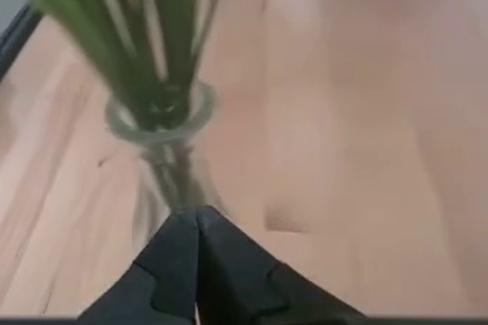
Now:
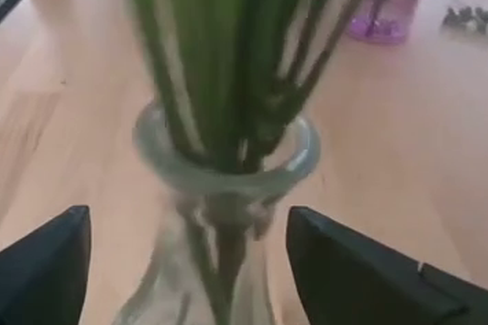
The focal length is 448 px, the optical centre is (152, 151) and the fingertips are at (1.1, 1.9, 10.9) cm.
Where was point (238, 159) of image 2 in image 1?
[169, 117]
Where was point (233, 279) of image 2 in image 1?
[185, 196]
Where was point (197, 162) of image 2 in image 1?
[145, 126]
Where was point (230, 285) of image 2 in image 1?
[184, 201]
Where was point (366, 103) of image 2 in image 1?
[379, 44]
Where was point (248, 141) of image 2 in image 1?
[172, 106]
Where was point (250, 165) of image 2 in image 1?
[179, 119]
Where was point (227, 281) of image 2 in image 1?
[182, 199]
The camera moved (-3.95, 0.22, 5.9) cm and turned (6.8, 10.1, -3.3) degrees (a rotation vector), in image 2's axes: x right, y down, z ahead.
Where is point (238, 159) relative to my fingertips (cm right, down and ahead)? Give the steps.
Match in image 1: (169, 117)
Lens distortion: small
Without the rotation = (169, 117) rotated by (-6.8, -10.1, 3.3) degrees = (90, 169)
Shift in x = 90 - 238 = -148 px
Pixels from centre = 90 - 152 = -62 px
Depth = (focal length * move right - pixels from centre * move ahead) / shift = (448 * (-3.95) - (-62) * 5.9) / (-148) = (-1769.6 - (-365.8)) / (-148) = -1403.8 / (-148) = 9.5 cm
Right of the camera = (x - centre x) * depth / focal length = (238 - 152) * 9.5 / 448 = 1.8 cm
Down from the camera = (y - centre y) * depth / focal length = (159 - 151) * 9.5 / 448 = 0.2 cm
Offset = (right, down, depth) - fingertips = (1.8, 0.2, 9.5) - (1.1, 1.9, 10.9) = (0.7, -1.7, -1.4) cm
Between the fingers? no
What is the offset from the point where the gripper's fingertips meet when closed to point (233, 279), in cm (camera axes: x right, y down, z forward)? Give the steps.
Match in image 1: (185, 196)
Lens distortion: small
Without the rotation = (185, 196) rotated by (-6.8, -10.1, 3.3) degrees = (101, 251)
Shift in x = 101 - 233 = -132 px
Pixels from centre = 101 - 152 = -51 px
Depth = (focal length * move right - pixels from centre * move ahead) / shift = (448 * (-3.95) - (-51) * 5.9) / (-132) = (-1769.6 - (-300.9)) / (-132) = -1468.7 / (-132) = 11.1 cm
Right of the camera = (x - centre x) * depth / focal length = (233 - 152) * 11.1 / 448 = 2.0 cm
Down from the camera = (y - centre y) * depth / focal length = (279 - 151) * 11.1 / 448 = 3.2 cm
Offset = (right, down, depth) - fingertips = (2.0, 3.2, 11.1) - (1.1, 1.9, 10.9) = (0.9, 1.3, 0.2) cm
Between the fingers? maybe
